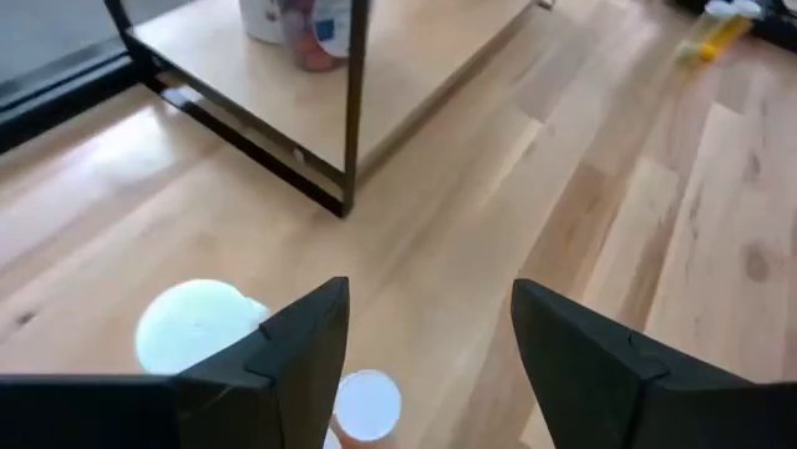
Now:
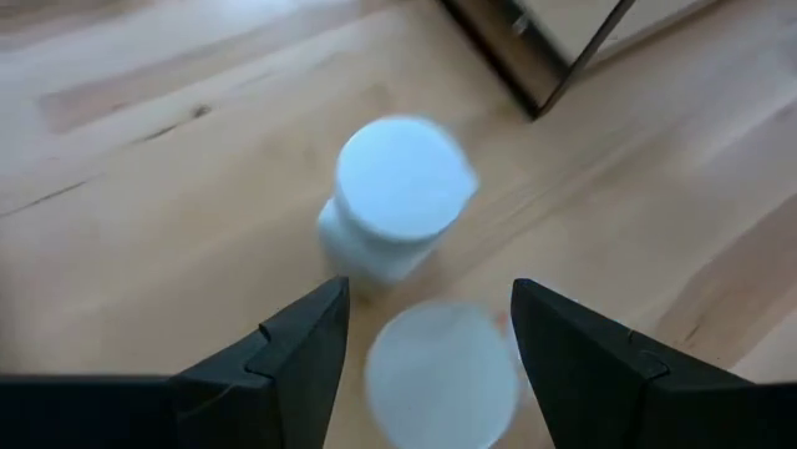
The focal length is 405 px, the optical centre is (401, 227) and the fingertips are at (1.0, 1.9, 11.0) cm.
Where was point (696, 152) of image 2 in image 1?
[479, 199]
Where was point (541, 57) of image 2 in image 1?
[323, 172]
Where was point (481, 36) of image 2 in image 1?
[283, 165]
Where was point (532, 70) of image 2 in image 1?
[324, 182]
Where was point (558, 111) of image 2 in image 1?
[363, 203]
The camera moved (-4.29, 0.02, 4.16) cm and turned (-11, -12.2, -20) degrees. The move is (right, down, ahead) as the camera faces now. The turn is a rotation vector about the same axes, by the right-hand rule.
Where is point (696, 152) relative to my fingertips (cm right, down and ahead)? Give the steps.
Match in image 1: (479, 199)
Lens distortion: small
Without the rotation = (479, 199) rotated by (11, 12.2, 20) degrees = (595, 163)
Shift in x = 595 − 696 = -101 px
Pixels from centre = 595 − 401 = 194 px
Depth = (focal length × move right − pixels from centre × move ahead) ÷ shift = (405 × (-4.29) − 194 × 4.16) ÷ (-101) = (-1737.45 − 807.04) ÷ (-101) = -2544.49 ÷ (-101) = 25.2 cm
Right of the camera ≈ 18.7 cm
Down from the camera ≈ -4.7 cm
From the fingertips = (right, down, depth) − fingertips = (18.7, -4.7, 25.2) − (1.0, 1.9, 11.0) = (17.7, -6.6, 14.2) cm
If I closed now, would that point be between the fingertips? no
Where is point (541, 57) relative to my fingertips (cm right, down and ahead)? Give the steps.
Match in image 1: (323, 172)
Lens distortion: small
Without the rotation = (323, 172) rotated by (11, 12.2, 20) degrees = (445, 83)
Shift in x = 445 − 541 = -96 px
Pixels from centre = 445 − 401 = 44 px
Depth = (focal length × move right − pixels from centre × move ahead) ÷ shift = (405 × (-4.29) − 44 × 4.16) ÷ (-96) = (-1737.45 − 183.04) ÷ (-96) = -1920.49 ÷ (-96) = 20.0 cm
Right of the camera = (x − centre x) × depth ÷ focal length = (541 − 401) × 20.0 ÷ 405 = 6.9 cm
Down from the camera = (y − centre y) × depth ÷ focal length = (57 − 227) × 20.0 ÷ 405 = -8.4 cm
From the fingertips = (right, down, depth) − fingertips = (6.9, -8.4, 20.0) − (1.0, 1.9, 11.0) = (5.9, -10.3, 9.0) cm
If I closed now, would that point be between the fingertips? no
